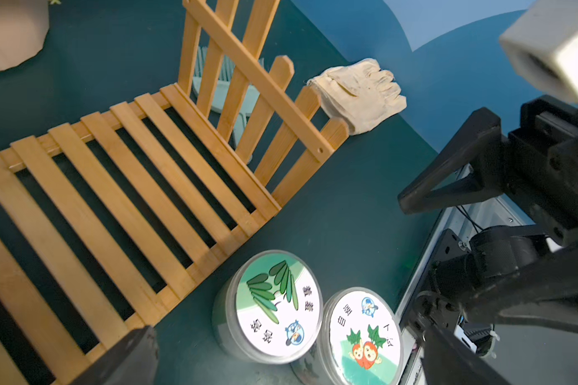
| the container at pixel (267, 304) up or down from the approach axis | Down. |
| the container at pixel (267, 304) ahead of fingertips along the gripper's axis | 4 in. |
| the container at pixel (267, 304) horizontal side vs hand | Left. |
